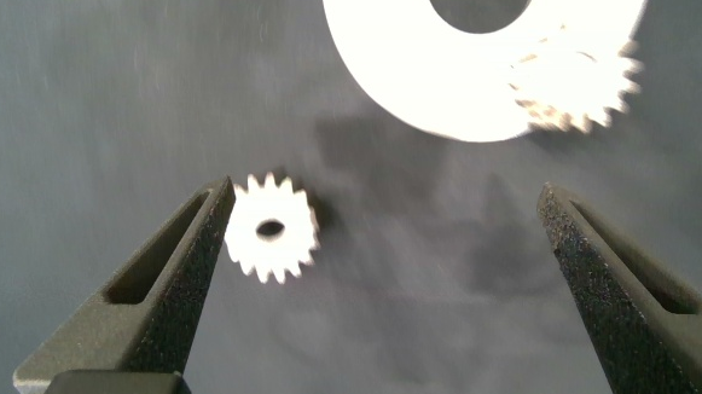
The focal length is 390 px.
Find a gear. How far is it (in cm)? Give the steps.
Position in the image: (272, 241)
Opposite edges: (271, 173), (271, 273)
Span in pixels = 273 − 173 = 100 px
True span ≈ 4.5 cm
Distance from the camera = focal length × true span / span in pixels = 390 × 4.5 / 100 = 17.6 cm
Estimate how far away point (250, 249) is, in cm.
17.4
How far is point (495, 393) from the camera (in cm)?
21.4
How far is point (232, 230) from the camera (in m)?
0.172
